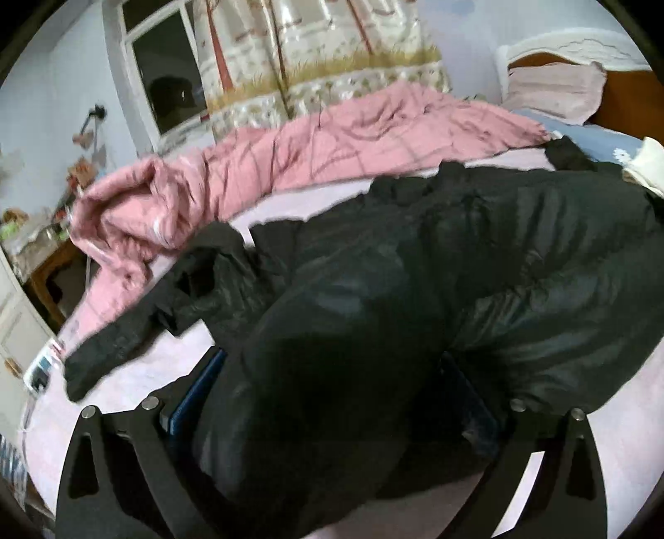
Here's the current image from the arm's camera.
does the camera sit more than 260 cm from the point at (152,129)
No
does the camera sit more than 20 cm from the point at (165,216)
Yes
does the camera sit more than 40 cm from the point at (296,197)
Yes
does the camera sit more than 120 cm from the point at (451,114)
No
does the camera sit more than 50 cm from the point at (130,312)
No
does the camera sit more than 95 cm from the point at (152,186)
No
